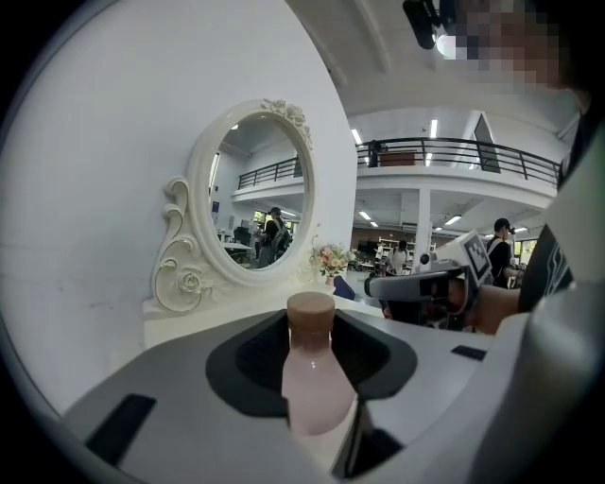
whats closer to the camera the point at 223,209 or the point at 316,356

point at 316,356

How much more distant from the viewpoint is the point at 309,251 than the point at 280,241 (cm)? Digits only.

9.7

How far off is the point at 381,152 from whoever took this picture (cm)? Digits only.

295.8

